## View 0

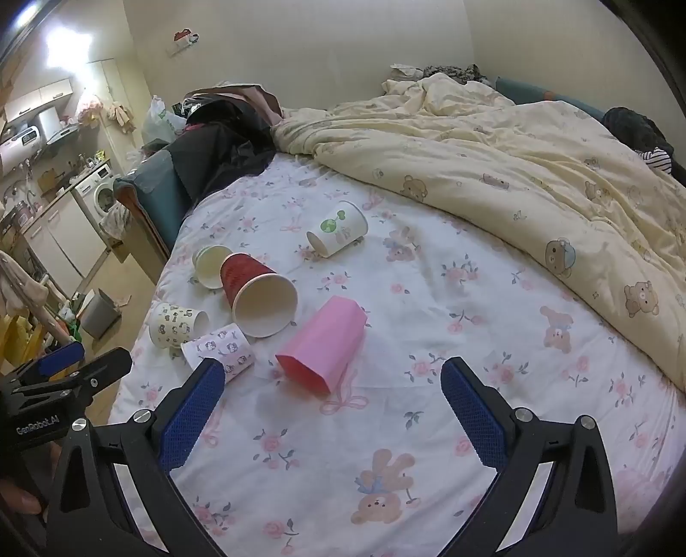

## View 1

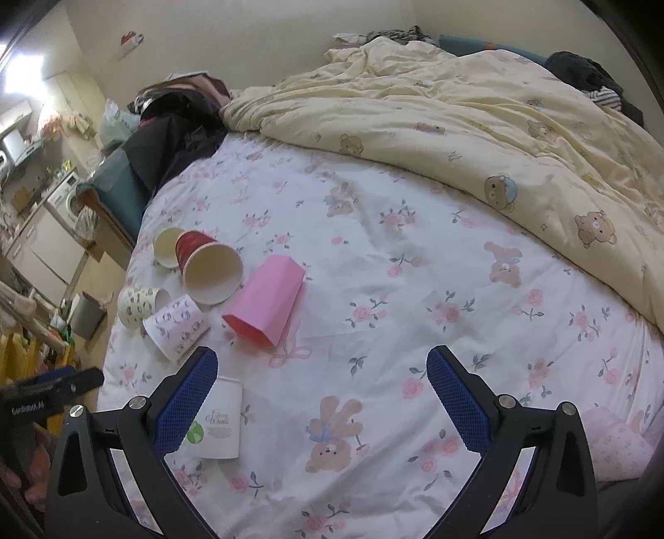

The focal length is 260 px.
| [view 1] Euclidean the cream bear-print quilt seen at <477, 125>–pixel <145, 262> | 28.0 inches |
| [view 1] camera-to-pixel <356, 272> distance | 12.4 inches |
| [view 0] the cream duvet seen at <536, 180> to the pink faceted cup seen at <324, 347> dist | 19.4 inches |
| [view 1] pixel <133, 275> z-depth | 16.3 inches |
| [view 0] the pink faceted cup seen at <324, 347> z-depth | 9.8 inches |
